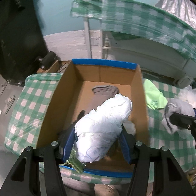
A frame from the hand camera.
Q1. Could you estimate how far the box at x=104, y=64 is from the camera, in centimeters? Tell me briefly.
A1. The distance from the camera to the box at x=104, y=64 is 29.3 centimeters.

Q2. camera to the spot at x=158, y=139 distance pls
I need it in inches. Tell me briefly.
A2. The camera sees the spot at x=158, y=139 at a depth of 9.3 inches.

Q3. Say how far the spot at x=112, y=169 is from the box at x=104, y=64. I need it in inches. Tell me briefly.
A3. The distance from the spot at x=112, y=169 to the box at x=104, y=64 is 12.9 inches.

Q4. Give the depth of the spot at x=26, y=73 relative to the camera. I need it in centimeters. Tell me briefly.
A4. Relative to the camera, the spot at x=26, y=73 sits at a depth of 72.5 centimeters.

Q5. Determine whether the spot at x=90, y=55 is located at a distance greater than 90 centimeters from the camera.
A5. no

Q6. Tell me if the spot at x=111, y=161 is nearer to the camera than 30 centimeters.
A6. yes

